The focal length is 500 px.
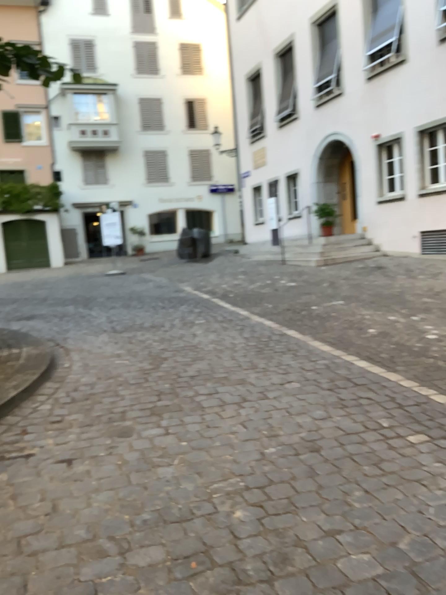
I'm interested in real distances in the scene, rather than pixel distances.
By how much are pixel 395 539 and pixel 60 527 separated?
56.8 inches

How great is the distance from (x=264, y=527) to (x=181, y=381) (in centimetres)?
215

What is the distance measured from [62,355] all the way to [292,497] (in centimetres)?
320

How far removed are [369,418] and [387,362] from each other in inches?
56.8

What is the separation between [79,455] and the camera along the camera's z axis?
9.44 ft

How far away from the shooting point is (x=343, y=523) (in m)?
2.21

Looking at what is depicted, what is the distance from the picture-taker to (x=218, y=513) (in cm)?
230

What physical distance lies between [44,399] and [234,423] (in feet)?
4.91

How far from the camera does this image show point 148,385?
13.5 ft

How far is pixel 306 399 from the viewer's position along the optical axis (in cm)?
377

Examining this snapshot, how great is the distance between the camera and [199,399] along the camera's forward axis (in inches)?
149

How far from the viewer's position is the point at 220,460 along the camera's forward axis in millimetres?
2805

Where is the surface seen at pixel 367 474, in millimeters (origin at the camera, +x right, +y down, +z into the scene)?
(769, 971, 2652)

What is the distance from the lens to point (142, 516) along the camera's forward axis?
7.48 ft

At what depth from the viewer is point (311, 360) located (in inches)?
191

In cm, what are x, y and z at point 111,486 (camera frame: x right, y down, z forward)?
(-56, 99, 254)

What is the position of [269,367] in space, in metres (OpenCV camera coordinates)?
(0.44, 0.71, 4.64)
